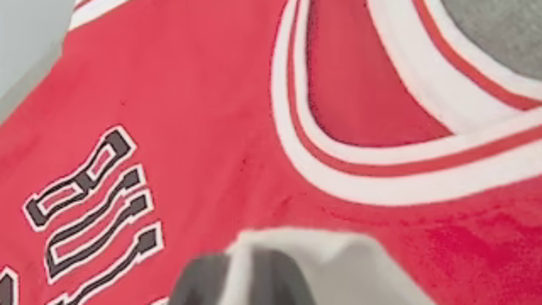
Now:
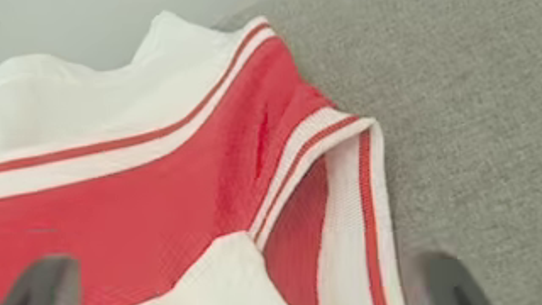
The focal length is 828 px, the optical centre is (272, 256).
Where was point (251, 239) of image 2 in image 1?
out of view
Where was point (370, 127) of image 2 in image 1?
out of view
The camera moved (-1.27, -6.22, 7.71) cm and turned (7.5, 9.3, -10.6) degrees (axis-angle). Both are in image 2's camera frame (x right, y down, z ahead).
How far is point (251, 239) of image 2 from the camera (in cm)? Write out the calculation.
In image 1: out of view, so can't triangulate
Depth by eye ~ 22.4 cm
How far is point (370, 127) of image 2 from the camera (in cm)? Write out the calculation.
In image 1: out of view, so can't triangulate
Depth by eye ~ 23.5 cm
